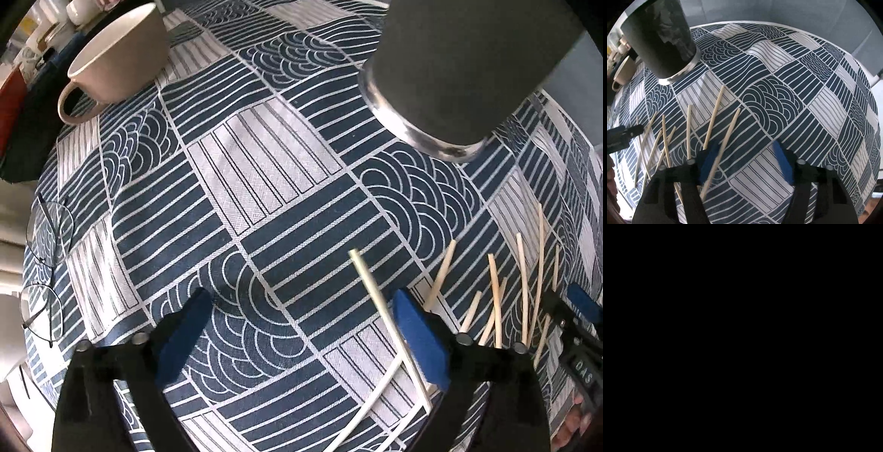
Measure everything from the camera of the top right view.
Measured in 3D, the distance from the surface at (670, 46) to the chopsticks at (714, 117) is 13 centimeters.
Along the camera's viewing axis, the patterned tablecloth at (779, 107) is 14 centimeters out.
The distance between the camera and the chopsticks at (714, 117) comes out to 13 centimeters.
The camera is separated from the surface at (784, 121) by 13 centimeters.
